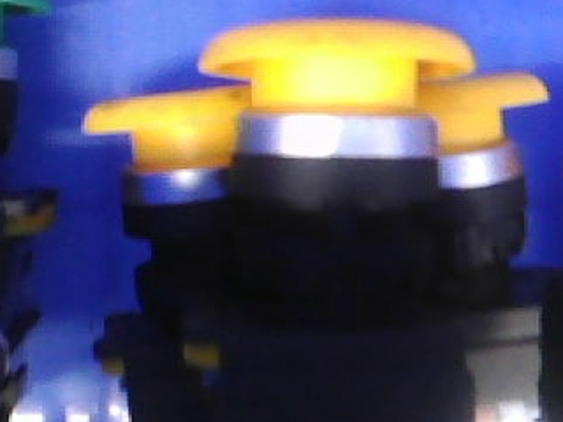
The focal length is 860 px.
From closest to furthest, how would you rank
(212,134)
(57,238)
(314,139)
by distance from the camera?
(314,139)
(212,134)
(57,238)

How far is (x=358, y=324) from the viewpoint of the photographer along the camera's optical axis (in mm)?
114

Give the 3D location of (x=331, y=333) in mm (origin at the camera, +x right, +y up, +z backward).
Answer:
(6, -16, -112)

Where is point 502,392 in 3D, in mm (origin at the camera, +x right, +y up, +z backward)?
(35, -29, -143)

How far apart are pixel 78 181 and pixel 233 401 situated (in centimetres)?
6.7

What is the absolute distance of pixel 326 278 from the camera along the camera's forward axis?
0.11m

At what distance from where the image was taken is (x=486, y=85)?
0.14m

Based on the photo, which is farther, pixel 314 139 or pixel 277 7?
pixel 277 7

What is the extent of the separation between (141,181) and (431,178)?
48mm

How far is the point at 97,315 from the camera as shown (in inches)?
6.44

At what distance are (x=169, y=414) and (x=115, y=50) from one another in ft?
0.23

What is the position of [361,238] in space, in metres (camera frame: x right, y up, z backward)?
(0.010, -0.003, -0.113)

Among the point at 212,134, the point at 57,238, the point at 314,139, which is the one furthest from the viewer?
the point at 57,238

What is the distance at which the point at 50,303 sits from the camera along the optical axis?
16.2 centimetres

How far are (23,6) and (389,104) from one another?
64 millimetres

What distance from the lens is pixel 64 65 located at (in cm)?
16.2

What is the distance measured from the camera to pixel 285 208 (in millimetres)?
114

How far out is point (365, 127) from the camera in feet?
0.36

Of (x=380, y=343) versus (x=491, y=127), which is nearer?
(x=380, y=343)

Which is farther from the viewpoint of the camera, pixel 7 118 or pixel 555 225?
pixel 555 225

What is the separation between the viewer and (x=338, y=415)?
0.368 ft

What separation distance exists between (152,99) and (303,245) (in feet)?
0.12
